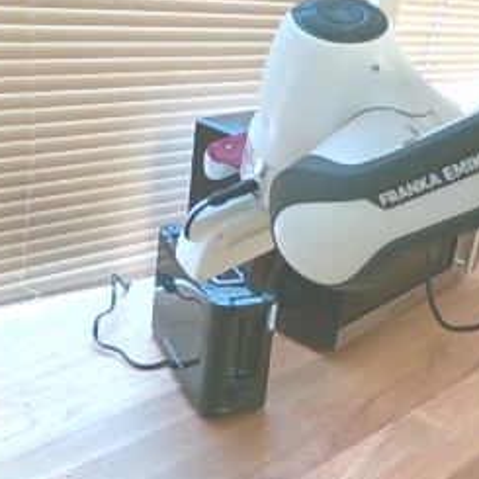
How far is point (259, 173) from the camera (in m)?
0.64
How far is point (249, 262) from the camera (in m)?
0.77
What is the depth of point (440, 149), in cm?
43.8
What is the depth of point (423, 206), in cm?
46.1
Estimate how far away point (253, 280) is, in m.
0.79
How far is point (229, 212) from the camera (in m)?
0.65
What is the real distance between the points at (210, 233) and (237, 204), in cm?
3.6
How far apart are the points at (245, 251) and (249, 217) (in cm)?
5.0
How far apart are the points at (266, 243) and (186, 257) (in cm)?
7.9
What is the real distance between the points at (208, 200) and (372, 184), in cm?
20.0
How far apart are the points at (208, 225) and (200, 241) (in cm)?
1.6
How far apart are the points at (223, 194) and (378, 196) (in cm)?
20.3
